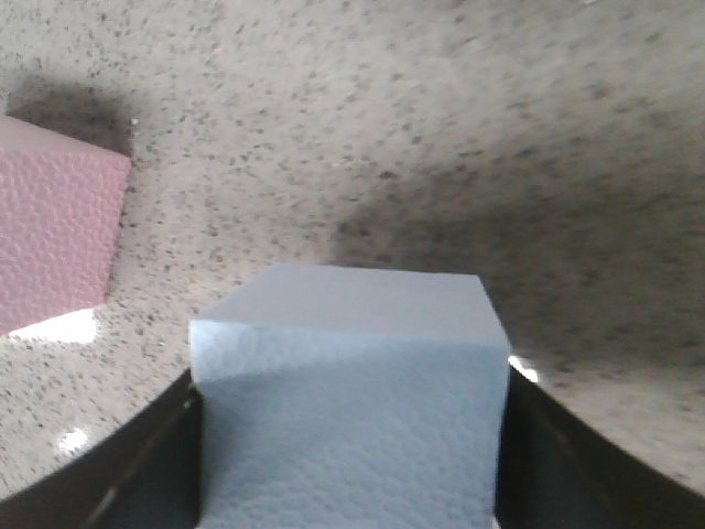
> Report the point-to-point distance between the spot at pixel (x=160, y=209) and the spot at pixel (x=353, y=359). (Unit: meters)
0.131 meters
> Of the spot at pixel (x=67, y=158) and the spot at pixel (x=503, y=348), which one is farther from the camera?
The spot at pixel (x=67, y=158)
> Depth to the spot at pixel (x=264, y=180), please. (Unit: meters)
0.193 meters
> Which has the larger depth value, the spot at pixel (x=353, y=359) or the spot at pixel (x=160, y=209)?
The spot at pixel (x=160, y=209)
